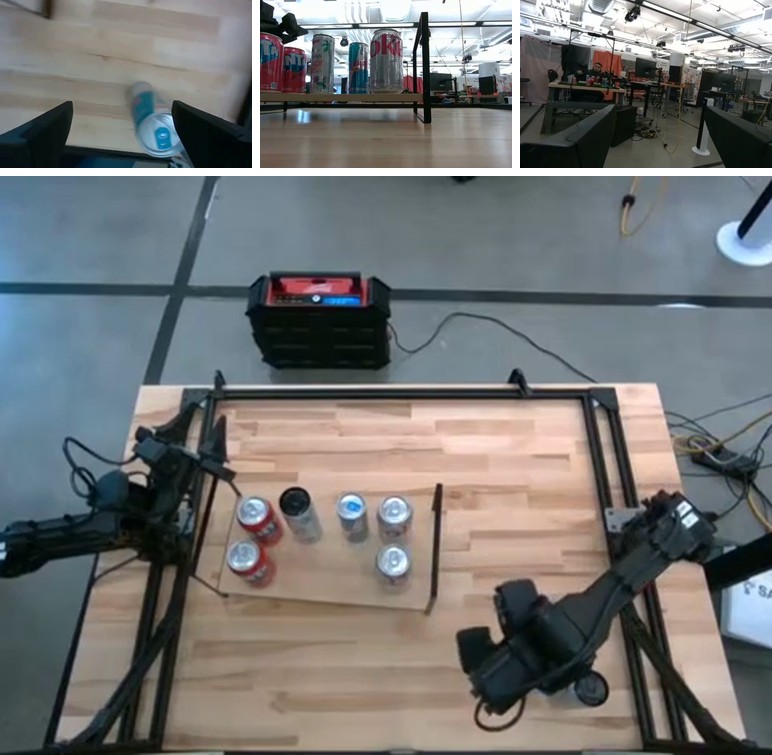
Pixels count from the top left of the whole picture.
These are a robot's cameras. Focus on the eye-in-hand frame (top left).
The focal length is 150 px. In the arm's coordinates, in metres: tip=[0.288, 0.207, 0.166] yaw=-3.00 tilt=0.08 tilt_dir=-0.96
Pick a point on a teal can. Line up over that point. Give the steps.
Teal can: at (156, 126)
Spot straight below the gripper: (120, 67)
Gap right in the image ~ 0.034 m
Gap up in the image ~ -0.036 m
Image right, in the arm's axes = (cos(yaw), sin(yaw)) = (cos(-3.00), sin(-3.00)) = (-0.990, -0.141)
Image up, in the arm's axes = (-sin(yaw), cos(yaw)) = (0.141, -0.990)
Move = gap right * image right + gap up * image up = 0.034 * (-0.990, -0.141) + (-0.036) * (0.141, -0.990) = (-0.039, 0.031) m
New position = tip + move = (0.288, 0.207) + (-0.039, 0.031) = (0.249, 0.238) m
Length of the move = sqrt((-0.039)**2 + 0.031**2) = 0.050 m
Lined up to begin with (within 0.02 m)? 0.050 >= 0.02, so no
